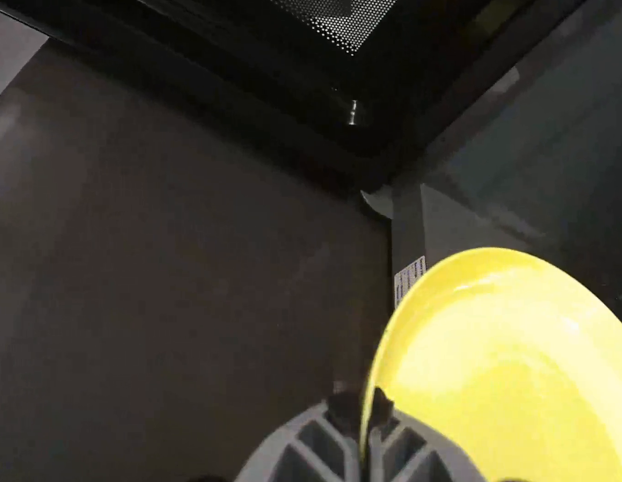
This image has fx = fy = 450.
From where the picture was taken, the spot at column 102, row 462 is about 16.1 cm away.
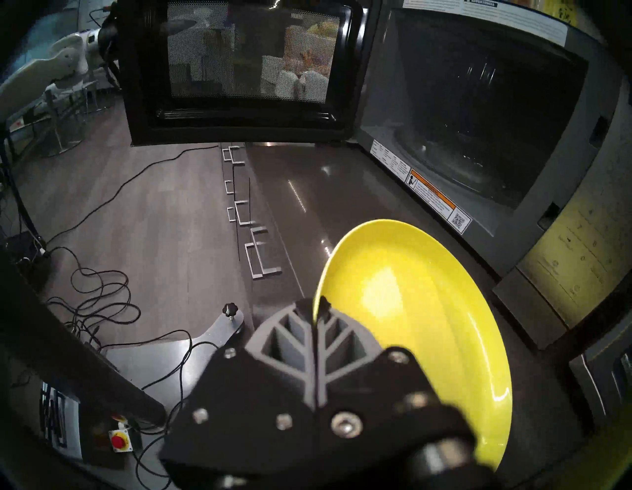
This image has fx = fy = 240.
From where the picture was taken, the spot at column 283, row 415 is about 5.3 cm away.
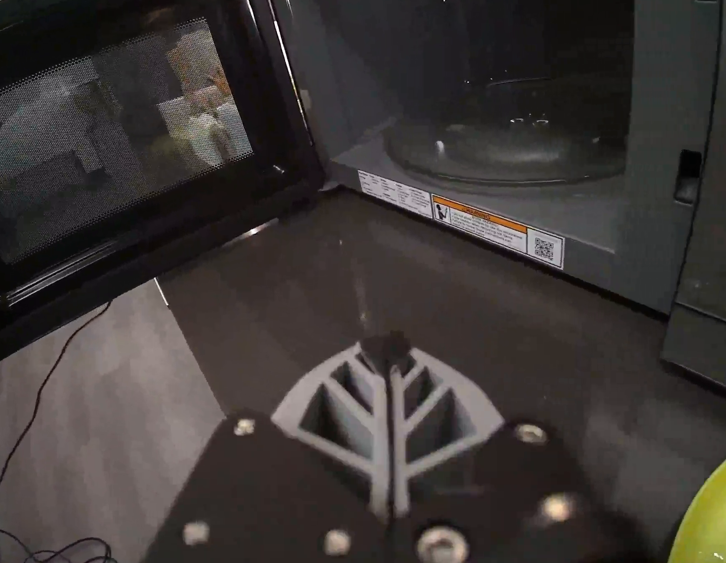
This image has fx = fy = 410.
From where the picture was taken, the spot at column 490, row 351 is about 26.8 cm away.
